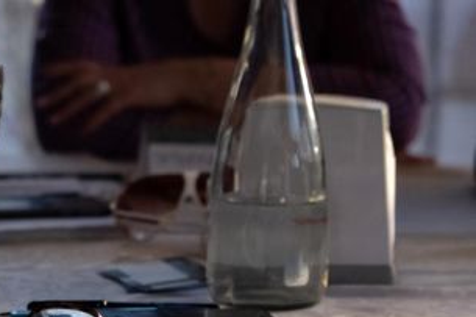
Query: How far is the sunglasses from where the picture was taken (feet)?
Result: 6.1 feet
